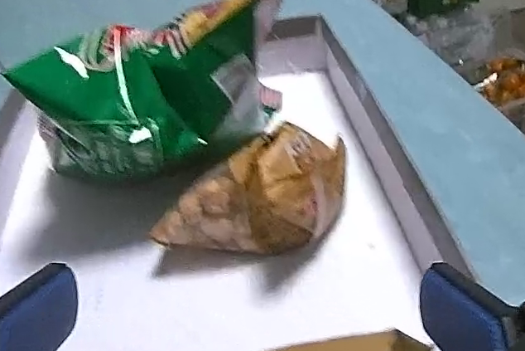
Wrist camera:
Prompt: A card covers exactly one half of the image, right or left. Which half must it be if the part of the green snack bag @ 134,104 is showing?
Response: Right.

Prompt: Would tapping the green snack bag @ 134,104 from the right move it closer to the middle of the image?
Response: No.

